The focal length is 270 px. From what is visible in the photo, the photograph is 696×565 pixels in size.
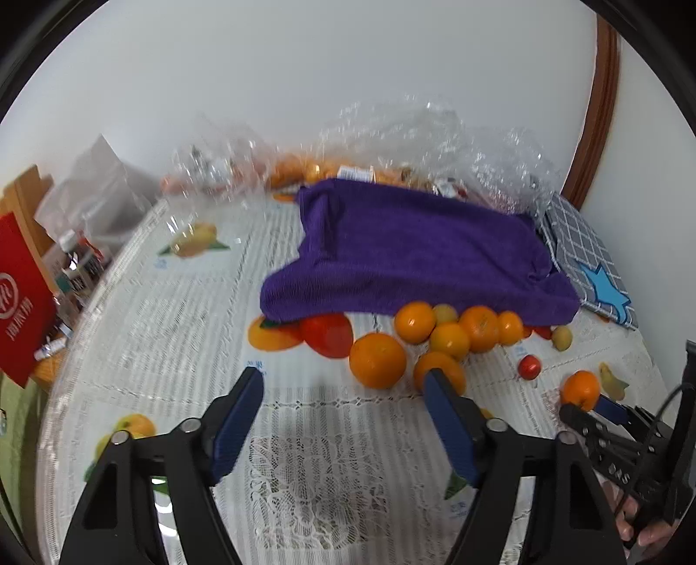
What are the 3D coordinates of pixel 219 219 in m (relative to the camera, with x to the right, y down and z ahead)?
(-0.162, -0.106, 0.309)

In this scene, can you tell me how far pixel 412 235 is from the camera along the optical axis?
12.99 inches

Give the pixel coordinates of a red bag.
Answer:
[22,300]

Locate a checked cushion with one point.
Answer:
(583, 257)

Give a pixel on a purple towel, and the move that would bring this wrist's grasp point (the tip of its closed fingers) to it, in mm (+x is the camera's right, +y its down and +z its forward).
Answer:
(413,257), offset (80, -85, 164)

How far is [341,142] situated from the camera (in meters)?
0.400

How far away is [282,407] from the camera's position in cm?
16.4

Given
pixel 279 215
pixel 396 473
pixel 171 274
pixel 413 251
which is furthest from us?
pixel 279 215

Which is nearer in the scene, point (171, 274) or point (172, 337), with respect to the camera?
point (172, 337)

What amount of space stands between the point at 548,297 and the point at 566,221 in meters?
0.325

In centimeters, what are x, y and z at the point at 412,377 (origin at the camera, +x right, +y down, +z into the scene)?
(5.2, 5.8, 19.2)

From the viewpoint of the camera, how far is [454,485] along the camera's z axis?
13.3cm

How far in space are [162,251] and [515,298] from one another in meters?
0.385

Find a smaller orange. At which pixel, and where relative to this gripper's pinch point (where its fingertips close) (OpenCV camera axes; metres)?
(454,370), offset (0.078, 0.014, 0.042)

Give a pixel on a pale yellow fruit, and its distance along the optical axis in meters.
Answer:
(561, 337), 0.222 meters

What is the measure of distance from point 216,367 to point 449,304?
0.199 metres

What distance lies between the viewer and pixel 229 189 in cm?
31.4

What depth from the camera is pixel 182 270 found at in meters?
0.240

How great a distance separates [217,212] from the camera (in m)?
0.312

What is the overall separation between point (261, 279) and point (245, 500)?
7.43 inches

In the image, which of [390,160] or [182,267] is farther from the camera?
[390,160]

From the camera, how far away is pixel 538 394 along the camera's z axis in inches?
7.44

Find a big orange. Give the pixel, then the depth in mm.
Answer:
(377, 360), 171 mm
